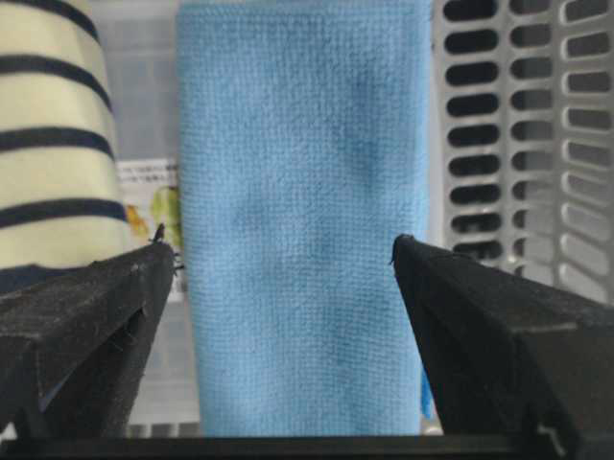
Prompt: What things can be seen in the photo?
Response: Blue cloth, striped fabric, grey slotted basket, gripper fingers

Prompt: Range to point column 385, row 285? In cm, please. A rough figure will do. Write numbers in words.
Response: eighteen centimetres

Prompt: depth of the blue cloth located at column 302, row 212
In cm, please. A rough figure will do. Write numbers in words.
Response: eighteen centimetres

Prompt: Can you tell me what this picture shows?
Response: A gripper's dark fingers are held over a light blue cloth, with a cream and navy striped fabric item on the left and a grey slotted plastic basket on the right.

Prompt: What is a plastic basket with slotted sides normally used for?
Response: Holding or storing things

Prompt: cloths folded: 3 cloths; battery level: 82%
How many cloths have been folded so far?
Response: 3 cloths

